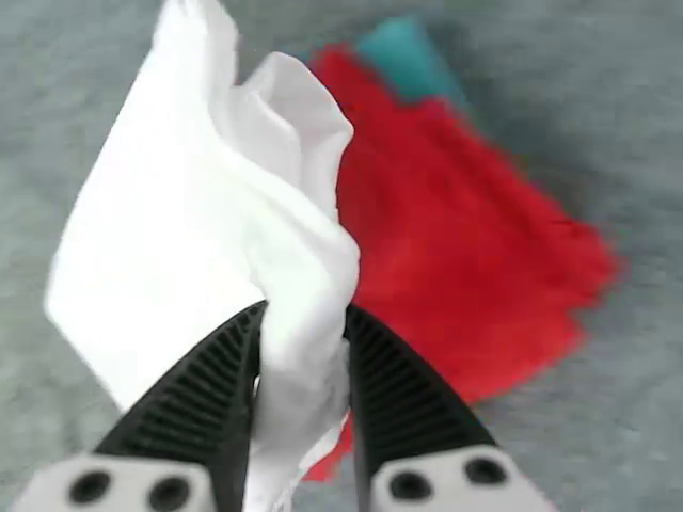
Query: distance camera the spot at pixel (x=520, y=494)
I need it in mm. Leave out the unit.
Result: 73
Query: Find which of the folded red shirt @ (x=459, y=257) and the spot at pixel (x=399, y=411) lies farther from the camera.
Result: folded red shirt @ (x=459, y=257)
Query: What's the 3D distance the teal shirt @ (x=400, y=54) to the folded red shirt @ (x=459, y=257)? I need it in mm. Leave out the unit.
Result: 87
